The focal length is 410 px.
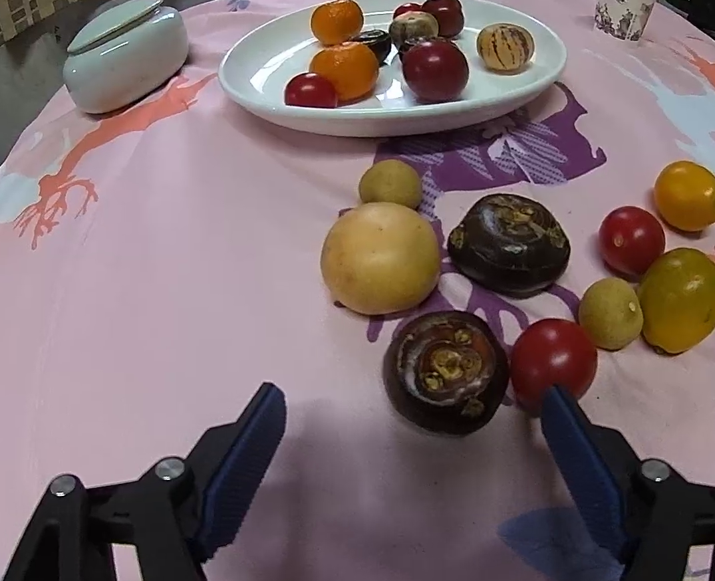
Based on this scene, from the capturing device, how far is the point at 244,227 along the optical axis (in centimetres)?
19.6

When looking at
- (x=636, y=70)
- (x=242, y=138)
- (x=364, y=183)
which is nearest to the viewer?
(x=364, y=183)

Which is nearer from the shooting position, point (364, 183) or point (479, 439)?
point (479, 439)

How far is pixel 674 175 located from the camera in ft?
0.508

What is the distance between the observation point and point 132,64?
0.948 feet

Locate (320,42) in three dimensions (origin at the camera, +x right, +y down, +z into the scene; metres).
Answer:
(-0.039, -0.217, 0.314)

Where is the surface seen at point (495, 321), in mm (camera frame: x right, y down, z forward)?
(52, 12, 150)

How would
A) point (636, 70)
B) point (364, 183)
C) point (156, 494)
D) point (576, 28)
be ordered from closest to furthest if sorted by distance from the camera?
point (156, 494)
point (364, 183)
point (636, 70)
point (576, 28)

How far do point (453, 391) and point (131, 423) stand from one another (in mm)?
128

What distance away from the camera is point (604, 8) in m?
0.281

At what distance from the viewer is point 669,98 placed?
0.779ft

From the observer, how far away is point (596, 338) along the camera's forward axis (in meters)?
0.131

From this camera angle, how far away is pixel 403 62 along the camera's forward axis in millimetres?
221

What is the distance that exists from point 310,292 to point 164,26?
0.324 meters

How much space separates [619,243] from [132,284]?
0.741ft

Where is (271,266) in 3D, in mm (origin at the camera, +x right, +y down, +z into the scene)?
(-38, -11, 180)

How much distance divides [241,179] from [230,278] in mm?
69

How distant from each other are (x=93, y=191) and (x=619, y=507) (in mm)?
317

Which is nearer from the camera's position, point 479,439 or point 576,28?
point 479,439

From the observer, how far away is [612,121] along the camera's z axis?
220 millimetres

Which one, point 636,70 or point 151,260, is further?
point 636,70

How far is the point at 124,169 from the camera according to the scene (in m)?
0.247

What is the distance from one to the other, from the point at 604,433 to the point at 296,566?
0.101 meters
